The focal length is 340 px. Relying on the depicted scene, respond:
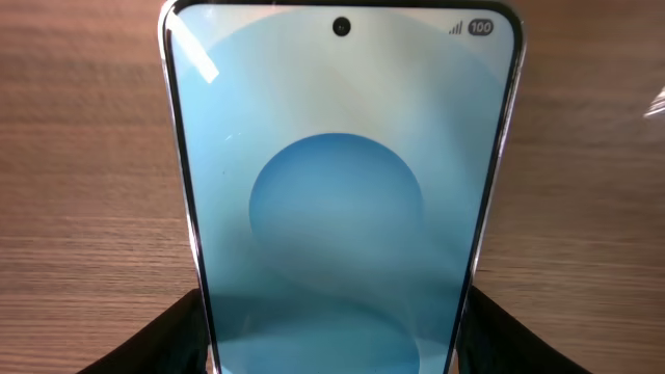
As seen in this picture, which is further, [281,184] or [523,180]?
[523,180]

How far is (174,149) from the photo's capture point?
3.98 inches

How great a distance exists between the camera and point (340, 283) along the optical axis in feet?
0.280

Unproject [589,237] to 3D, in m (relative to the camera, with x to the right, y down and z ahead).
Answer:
(0.086, 0.017, 0.112)

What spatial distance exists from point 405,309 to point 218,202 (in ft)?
0.179

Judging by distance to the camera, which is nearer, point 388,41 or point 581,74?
point 388,41

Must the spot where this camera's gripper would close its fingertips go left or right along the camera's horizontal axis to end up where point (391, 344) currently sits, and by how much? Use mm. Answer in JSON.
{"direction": "right", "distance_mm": 17}

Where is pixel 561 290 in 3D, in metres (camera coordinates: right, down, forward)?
(0.083, 0.037, 0.122)

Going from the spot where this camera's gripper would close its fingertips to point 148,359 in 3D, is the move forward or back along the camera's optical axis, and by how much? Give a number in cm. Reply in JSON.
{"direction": "back", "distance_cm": 3.3}

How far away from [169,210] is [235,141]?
5.3cm

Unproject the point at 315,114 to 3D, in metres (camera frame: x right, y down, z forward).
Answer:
(-0.004, -0.016, 0.072)

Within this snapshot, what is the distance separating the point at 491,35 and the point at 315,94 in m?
0.036

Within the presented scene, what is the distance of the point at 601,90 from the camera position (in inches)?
3.60

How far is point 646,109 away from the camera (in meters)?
0.093

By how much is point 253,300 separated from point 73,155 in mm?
73

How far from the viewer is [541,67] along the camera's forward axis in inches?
3.51

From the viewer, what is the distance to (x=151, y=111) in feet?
0.317

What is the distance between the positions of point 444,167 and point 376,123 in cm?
1.8

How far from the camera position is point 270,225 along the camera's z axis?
8.0cm

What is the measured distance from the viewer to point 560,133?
97 mm

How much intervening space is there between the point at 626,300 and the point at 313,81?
0.458ft

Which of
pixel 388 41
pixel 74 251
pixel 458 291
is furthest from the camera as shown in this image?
pixel 74 251

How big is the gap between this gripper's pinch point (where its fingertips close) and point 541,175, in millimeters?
75

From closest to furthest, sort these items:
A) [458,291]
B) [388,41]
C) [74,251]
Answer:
[388,41], [458,291], [74,251]

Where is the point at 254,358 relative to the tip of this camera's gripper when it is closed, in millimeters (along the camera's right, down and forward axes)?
(-22, 15, 1)

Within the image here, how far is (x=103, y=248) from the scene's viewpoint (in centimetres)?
11.8
